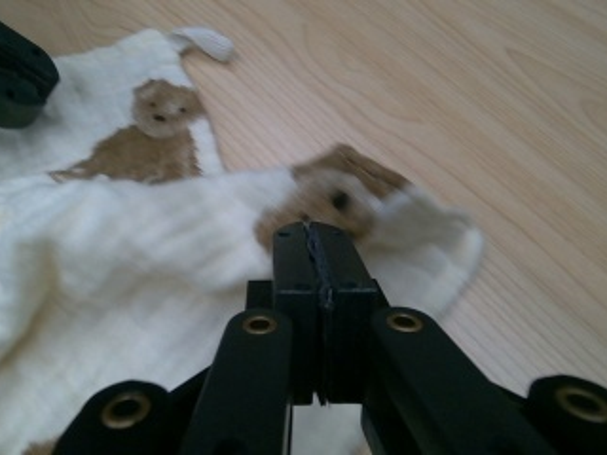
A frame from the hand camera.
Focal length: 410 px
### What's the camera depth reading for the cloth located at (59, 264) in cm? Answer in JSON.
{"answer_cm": 12.9}

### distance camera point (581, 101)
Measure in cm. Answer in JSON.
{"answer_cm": 17.9}

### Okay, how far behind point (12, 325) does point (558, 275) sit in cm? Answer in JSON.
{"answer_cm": 2.1}

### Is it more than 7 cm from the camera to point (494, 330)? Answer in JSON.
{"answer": true}

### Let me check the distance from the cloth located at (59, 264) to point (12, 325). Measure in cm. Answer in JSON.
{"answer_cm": 2.3}

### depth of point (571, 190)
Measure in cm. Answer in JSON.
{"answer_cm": 15.9}

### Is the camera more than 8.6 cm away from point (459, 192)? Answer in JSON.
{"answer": true}

